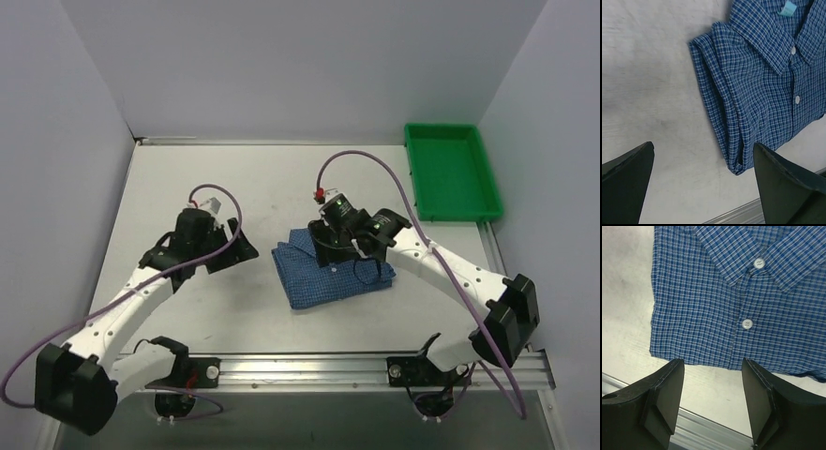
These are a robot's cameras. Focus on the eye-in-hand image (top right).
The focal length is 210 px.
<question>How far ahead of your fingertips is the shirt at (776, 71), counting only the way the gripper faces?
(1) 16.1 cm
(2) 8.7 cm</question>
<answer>(1) 16.1 cm</answer>
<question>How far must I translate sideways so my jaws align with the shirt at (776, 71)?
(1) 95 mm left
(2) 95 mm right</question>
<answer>(2) 95 mm right</answer>
